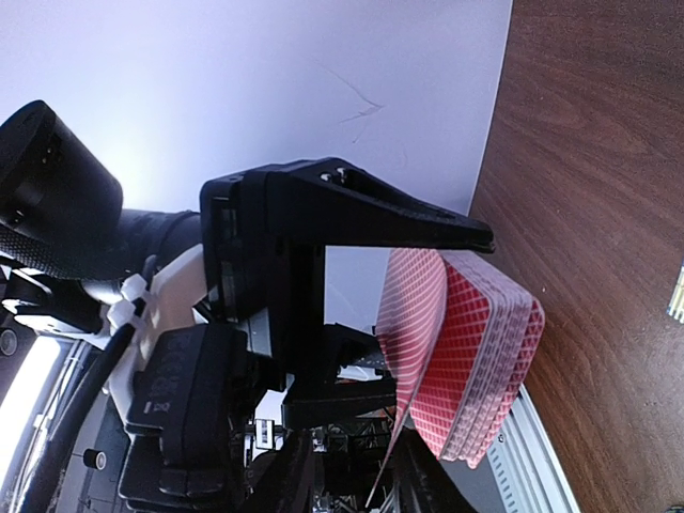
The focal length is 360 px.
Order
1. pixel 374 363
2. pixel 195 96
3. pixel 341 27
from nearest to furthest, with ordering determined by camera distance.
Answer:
1. pixel 374 363
2. pixel 341 27
3. pixel 195 96

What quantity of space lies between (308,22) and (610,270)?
1.436 feet

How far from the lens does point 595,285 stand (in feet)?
0.85

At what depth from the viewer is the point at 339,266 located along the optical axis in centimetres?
63.9

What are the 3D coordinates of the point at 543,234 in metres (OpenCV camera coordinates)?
(0.203, -0.020, 0.337)

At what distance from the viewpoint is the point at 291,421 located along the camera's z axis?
0.461ft

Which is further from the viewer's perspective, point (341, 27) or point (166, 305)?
point (341, 27)

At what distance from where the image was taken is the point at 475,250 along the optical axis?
0.12m

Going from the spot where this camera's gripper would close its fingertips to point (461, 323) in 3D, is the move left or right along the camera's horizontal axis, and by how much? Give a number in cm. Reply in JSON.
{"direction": "right", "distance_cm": 3.1}

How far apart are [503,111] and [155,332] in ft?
1.47

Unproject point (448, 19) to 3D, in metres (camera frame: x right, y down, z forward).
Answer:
(0.132, -0.307, 0.395)

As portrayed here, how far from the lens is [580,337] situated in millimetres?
274

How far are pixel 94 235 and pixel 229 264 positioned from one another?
67mm

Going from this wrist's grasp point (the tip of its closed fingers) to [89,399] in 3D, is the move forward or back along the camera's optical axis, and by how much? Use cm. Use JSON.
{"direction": "back", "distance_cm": 3.1}

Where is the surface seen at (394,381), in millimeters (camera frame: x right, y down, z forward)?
(20, 54, 147)

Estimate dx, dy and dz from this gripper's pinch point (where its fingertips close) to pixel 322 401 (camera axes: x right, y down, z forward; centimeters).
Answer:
(-1.2, 0.5, 4.7)

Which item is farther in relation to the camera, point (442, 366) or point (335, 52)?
point (335, 52)

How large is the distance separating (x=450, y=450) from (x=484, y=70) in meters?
0.48

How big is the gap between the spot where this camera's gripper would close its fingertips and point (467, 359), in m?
0.04

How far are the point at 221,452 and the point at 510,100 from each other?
17.85 inches

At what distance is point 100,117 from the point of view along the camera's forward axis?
1.438 ft

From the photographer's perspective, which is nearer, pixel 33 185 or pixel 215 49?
pixel 33 185

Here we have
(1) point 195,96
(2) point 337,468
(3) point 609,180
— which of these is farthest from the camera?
(2) point 337,468

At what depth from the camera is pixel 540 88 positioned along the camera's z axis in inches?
12.72

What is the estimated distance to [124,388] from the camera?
0.07 meters

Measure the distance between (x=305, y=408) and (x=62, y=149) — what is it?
0.464 ft

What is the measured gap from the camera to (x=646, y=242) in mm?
204
